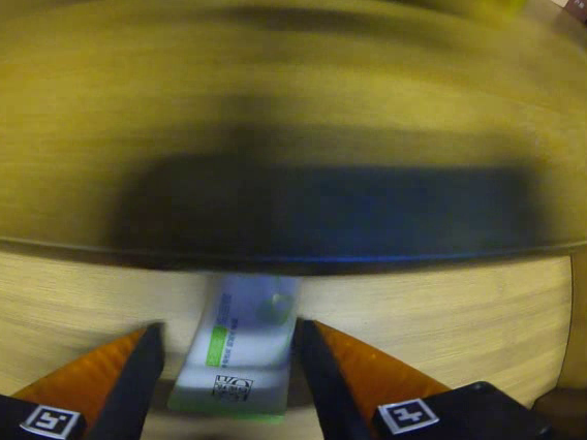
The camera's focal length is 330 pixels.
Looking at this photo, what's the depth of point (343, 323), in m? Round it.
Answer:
Point (343, 323) sits about 0.15 m away.
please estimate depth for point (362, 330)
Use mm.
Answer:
Close to 149 mm.
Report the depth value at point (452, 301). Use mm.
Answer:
It's roughly 156 mm from the lens.
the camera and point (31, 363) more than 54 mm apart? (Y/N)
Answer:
Y
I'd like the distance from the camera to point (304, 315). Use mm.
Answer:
Maybe 146 mm.
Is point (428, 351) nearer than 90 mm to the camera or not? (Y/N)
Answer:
N
